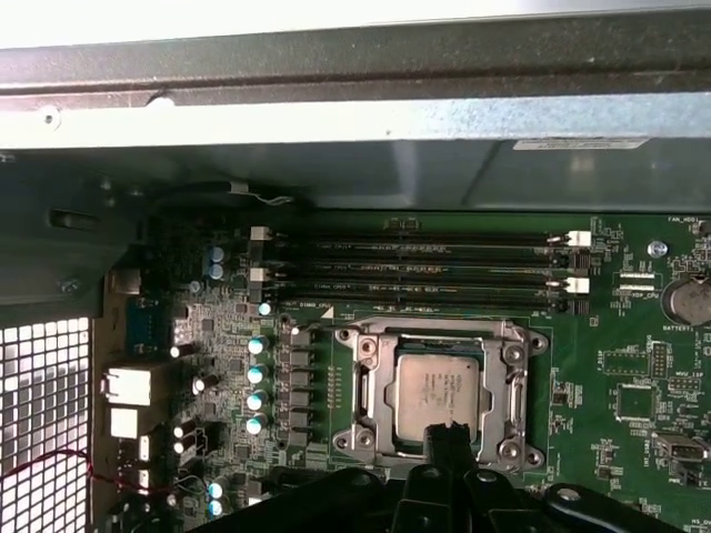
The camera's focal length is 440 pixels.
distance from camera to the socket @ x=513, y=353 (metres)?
0.205 m
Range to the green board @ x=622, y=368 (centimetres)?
20.4 cm
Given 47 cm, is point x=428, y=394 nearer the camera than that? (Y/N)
Y
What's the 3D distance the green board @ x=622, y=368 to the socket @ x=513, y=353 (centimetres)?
5.1 cm
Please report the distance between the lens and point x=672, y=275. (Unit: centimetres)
20.0 cm
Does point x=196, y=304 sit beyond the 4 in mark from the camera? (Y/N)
Y
